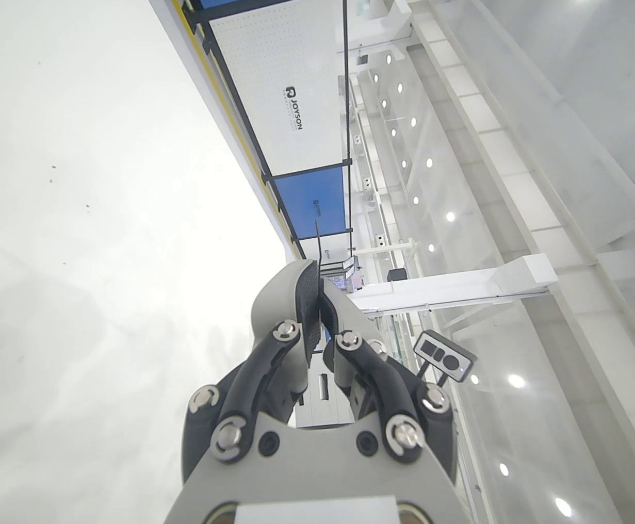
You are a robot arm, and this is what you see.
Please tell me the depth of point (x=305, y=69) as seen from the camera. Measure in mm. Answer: The depth is 1938 millimetres.
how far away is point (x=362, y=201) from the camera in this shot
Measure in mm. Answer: Maybe 5121 millimetres.
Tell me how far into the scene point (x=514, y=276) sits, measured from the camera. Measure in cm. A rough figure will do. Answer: Approximately 293 centimetres.
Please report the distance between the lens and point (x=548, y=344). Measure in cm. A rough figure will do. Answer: I'd say 280 centimetres.
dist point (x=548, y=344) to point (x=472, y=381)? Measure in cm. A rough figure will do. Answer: The distance is about 138 centimetres.
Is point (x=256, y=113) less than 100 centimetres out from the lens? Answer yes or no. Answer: No.
